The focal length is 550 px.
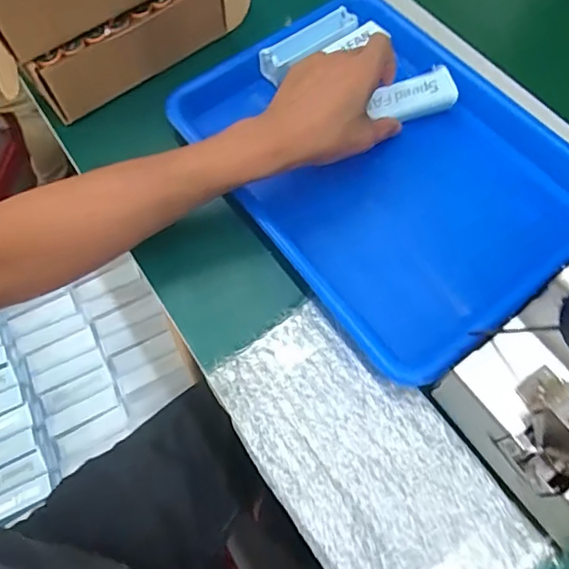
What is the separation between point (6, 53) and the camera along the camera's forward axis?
17.20 inches

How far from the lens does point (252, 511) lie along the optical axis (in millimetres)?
951

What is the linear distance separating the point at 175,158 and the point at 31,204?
4.20 inches

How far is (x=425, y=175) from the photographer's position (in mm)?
490

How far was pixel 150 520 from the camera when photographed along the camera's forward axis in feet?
1.878

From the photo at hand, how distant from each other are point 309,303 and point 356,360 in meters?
0.056

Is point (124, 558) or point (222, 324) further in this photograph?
point (124, 558)

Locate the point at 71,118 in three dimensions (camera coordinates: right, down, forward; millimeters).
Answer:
(-204, -159, 510)

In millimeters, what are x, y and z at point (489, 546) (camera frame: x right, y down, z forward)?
(130, 164, 378)

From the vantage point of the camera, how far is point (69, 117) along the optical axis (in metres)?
0.506

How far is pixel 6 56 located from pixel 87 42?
0.218ft

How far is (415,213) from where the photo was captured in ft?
1.631

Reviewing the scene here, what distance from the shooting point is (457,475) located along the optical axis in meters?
0.393

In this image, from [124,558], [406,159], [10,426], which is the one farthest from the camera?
[10,426]

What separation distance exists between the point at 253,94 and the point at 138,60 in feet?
0.376

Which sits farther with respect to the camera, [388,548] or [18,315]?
[18,315]

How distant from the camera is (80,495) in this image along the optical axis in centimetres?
59.5

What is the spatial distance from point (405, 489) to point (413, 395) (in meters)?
0.061

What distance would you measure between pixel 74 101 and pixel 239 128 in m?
0.193

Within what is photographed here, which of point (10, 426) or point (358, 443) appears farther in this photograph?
point (10, 426)

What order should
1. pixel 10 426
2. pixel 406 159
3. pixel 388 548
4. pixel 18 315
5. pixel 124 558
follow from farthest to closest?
pixel 18 315 → pixel 10 426 → pixel 124 558 → pixel 406 159 → pixel 388 548

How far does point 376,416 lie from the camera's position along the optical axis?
0.409 meters

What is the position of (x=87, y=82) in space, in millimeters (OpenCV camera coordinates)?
(-183, -187, 490)
